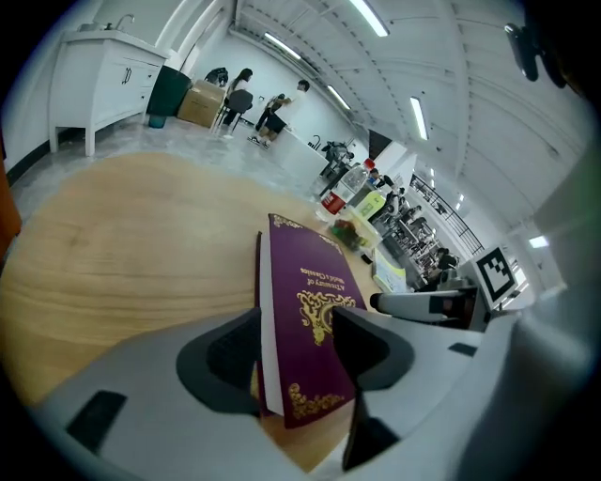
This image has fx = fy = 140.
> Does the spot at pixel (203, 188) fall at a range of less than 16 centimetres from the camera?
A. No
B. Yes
A. No
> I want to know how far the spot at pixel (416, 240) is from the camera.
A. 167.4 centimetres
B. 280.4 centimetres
B. 280.4 centimetres
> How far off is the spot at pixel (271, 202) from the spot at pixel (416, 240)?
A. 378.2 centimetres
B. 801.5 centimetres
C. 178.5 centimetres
A. 378.2 centimetres
